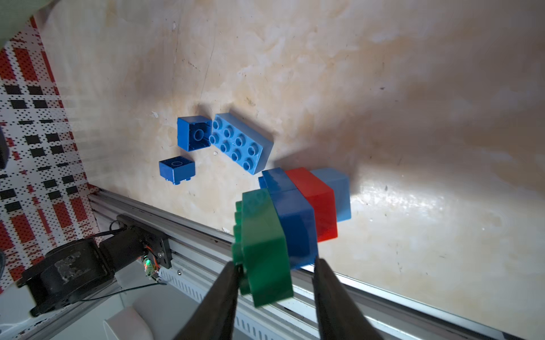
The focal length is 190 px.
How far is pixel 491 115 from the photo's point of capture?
111 mm

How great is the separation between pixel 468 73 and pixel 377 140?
0.192 feet

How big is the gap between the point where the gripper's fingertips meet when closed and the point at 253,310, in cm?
23.1

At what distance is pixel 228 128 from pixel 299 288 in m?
0.187

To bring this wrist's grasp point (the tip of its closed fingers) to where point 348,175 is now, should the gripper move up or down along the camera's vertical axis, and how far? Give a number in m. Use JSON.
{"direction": "up", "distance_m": 0.044}

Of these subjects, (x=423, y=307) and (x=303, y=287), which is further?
(x=303, y=287)

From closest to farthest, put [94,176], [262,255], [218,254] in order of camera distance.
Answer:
[262,255], [218,254], [94,176]

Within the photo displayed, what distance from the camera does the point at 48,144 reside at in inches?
19.52

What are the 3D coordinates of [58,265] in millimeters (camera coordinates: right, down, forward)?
(-325, 138, 287)

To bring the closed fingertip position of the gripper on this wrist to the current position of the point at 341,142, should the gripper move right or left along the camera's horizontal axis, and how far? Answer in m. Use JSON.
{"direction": "right", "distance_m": 0.055}

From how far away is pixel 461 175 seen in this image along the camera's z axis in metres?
0.125

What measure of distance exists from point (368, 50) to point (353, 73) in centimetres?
1.6

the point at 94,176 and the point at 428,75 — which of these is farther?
the point at 94,176

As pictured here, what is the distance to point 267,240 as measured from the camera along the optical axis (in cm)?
8.4

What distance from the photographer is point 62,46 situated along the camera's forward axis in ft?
1.299

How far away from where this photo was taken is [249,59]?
183 mm

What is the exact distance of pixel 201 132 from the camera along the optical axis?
22.5 centimetres

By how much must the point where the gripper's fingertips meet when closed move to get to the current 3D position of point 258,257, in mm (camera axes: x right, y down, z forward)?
(-8, -14, -12)

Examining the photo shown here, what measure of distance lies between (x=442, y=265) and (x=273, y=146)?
0.163 metres

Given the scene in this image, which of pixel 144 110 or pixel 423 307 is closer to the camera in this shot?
pixel 423 307

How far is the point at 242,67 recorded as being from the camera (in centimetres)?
18.9

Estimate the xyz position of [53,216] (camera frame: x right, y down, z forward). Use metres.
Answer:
(-0.594, 0.124, 0.512)

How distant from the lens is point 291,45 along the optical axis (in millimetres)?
160

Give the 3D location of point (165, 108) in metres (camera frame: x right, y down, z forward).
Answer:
(-0.154, -0.077, 0.269)

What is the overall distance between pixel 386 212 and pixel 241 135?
0.459 feet

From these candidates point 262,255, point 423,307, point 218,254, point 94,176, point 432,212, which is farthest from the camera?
point 94,176
